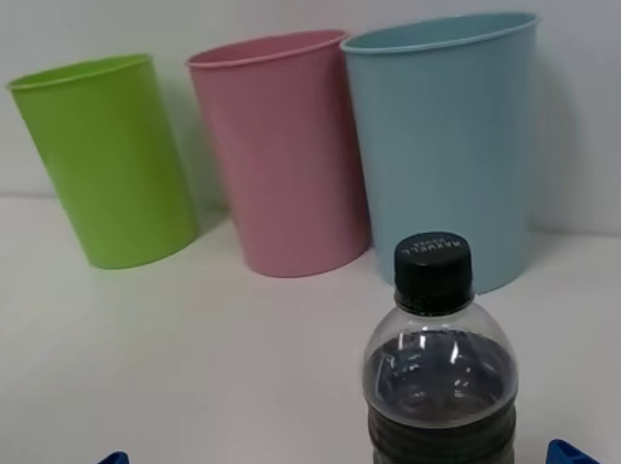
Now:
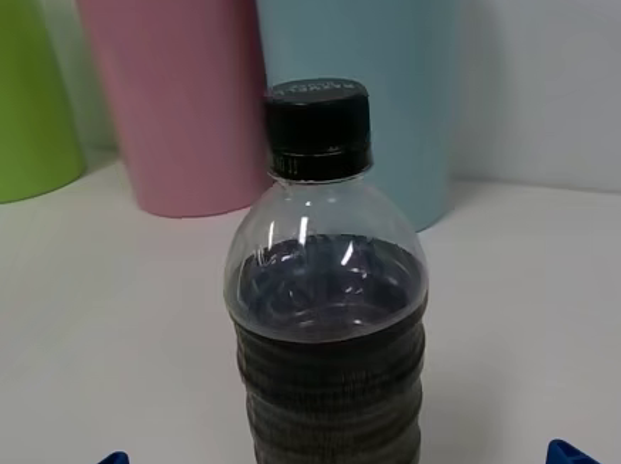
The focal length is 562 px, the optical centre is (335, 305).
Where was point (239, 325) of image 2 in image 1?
[375, 410]
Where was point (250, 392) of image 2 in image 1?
[380, 456]
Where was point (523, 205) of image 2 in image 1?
[599, 256]
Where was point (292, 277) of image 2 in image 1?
[416, 380]
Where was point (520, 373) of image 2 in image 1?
[599, 426]
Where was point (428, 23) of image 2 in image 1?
[504, 112]
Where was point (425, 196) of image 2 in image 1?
[506, 256]
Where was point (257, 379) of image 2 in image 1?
[388, 449]
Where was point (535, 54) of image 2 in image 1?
[605, 120]
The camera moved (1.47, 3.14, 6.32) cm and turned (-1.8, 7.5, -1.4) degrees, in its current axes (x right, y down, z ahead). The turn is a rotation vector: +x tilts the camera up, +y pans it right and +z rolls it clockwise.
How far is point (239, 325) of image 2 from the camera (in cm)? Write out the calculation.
Same point in image 1: (375, 410)
Lens distortion: small
Without the rotation = (375, 410) rotated by (1.8, -7.5, 1.4) degrees = (299, 392)
Shift in y = 392 - 325 = 67 px
Pixels from centre = 392 - 305 = 87 px
Depth = (focal length * move down - pixels from centre * move ahead) / shift = (562 * 3.14 - 87 * 6.32) / 67 = (1764.68 - 549.84) / 67 = 1214.84 / 67 = 18.1 cm
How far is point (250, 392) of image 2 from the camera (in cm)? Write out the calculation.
Same point in image 1: (380, 456)
Lens distortion: small
Without the rotation = (380, 456) rotated by (1.8, -7.5, 1.4) degrees = (303, 437)
Shift in x = 303 - 250 = 53 px
Pixels from centre = 303 - 335 = -32 px
Depth = (focal length * move right - pixels from centre * move ahead) / shift = (562 * 1.47 - (-32) * 6.32) / 53 = (826.14 - (-202.24)) / 53 = 1028.38 / 53 = 19.4 cm
